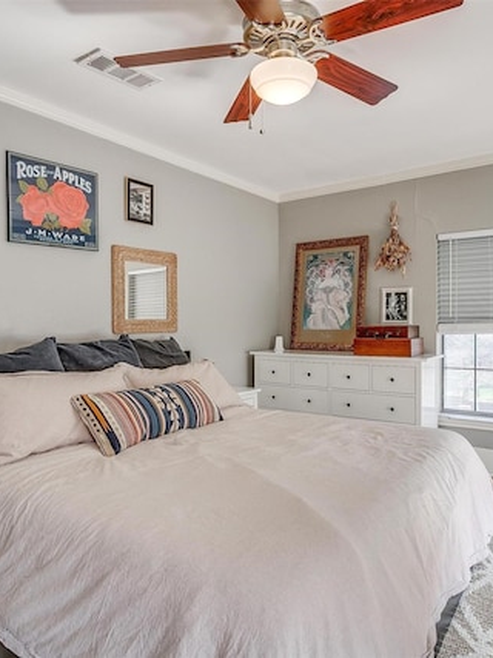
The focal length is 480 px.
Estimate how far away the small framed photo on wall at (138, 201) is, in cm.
343.4
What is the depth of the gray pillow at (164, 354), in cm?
314.5
